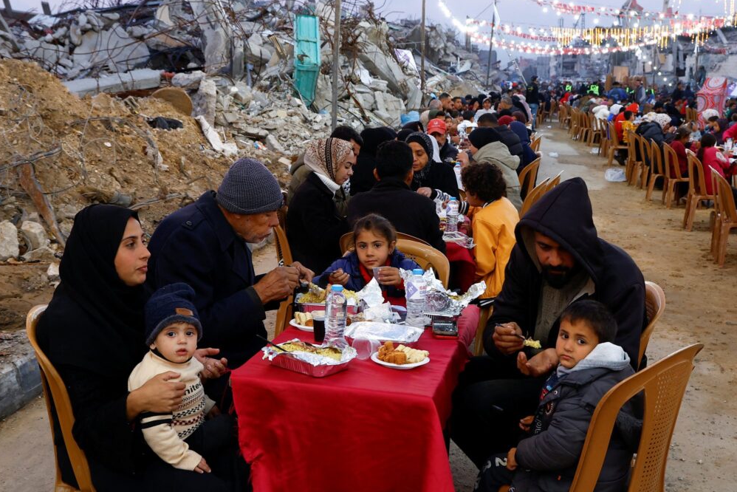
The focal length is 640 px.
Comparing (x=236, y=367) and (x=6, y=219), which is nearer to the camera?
(x=236, y=367)

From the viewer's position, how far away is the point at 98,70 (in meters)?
14.1

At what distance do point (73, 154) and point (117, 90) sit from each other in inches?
214

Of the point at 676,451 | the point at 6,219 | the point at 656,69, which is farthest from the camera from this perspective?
the point at 656,69

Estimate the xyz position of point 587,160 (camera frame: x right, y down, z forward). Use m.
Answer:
(5.79, -2.26, 16.89)

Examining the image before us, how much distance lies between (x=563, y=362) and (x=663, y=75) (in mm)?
53789

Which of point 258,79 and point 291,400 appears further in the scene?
point 258,79

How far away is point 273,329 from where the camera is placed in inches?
216

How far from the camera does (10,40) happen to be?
1371 cm

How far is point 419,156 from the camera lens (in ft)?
19.9

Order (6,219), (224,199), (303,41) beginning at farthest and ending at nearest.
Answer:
(303,41)
(6,219)
(224,199)

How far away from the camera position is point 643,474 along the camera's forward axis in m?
2.26

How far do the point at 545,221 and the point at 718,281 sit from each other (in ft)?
17.6

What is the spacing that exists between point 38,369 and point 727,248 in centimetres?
791

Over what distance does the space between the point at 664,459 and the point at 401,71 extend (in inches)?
833

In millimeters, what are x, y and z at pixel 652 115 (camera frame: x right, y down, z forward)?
(6330, -2905, 14230)

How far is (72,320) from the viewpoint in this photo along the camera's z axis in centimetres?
224

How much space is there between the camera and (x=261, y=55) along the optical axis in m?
16.1

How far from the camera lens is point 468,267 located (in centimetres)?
469

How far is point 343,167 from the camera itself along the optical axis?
15.4ft

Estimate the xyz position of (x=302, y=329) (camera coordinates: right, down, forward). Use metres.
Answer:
(-0.31, 0.40, 3.03)

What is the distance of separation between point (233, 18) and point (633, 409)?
15801 millimetres

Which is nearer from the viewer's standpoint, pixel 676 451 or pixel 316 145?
pixel 676 451
